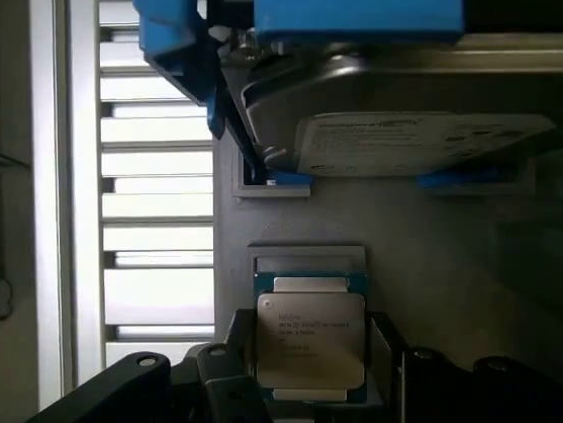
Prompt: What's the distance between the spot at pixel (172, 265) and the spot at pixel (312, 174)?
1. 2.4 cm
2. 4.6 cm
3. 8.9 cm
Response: 3.

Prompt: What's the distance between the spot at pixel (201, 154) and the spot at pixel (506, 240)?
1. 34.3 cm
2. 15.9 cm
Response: 2.

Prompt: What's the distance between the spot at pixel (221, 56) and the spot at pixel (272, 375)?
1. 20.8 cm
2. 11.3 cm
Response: 2.

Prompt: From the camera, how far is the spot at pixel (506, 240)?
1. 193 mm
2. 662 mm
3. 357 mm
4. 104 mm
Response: 1.

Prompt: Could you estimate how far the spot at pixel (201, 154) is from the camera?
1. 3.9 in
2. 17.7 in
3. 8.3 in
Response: 3.

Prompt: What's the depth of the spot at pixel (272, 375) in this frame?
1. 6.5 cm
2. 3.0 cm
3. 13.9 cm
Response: 3.

